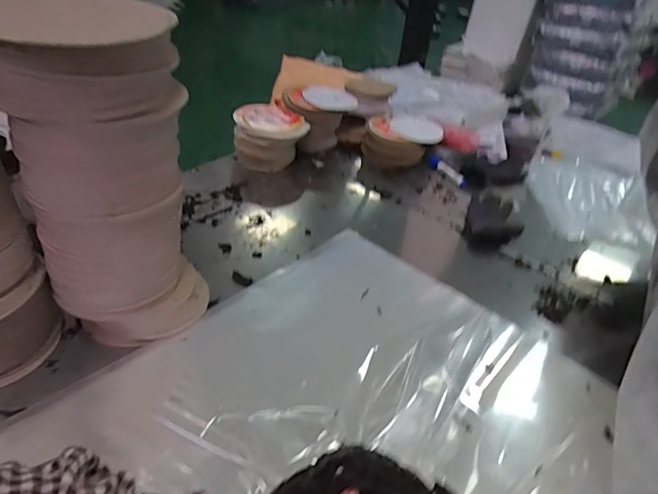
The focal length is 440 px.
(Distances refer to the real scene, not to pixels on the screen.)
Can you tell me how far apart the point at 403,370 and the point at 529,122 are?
951 millimetres

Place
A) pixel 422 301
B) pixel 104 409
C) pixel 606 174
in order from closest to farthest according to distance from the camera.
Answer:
pixel 104 409 → pixel 422 301 → pixel 606 174

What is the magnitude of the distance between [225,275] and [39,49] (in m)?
0.442

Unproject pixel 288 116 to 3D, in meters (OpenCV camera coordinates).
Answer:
(-0.096, -0.310, 1.052)

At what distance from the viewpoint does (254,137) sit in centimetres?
95.0

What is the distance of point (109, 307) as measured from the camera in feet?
1.756

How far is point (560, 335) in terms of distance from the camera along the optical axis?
72.4 cm

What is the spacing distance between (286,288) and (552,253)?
552 millimetres

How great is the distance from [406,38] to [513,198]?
1.125 m

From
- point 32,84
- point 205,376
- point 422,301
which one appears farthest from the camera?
point 422,301

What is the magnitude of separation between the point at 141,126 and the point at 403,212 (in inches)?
24.92

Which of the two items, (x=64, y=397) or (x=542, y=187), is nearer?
(x=64, y=397)

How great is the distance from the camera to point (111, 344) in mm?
588

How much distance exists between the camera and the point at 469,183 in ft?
3.540

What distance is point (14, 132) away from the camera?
1.330 feet

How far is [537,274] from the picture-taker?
844 mm

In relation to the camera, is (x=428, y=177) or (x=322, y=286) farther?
(x=428, y=177)

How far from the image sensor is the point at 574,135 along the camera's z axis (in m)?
1.430

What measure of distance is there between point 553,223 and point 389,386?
649 millimetres

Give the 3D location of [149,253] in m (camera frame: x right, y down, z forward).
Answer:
(-0.212, 0.008, 0.526)

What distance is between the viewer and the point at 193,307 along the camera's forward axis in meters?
0.637

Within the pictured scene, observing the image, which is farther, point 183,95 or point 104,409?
point 104,409

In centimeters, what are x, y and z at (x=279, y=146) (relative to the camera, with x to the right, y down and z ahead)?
(-11.0, -22.2, 97.8)
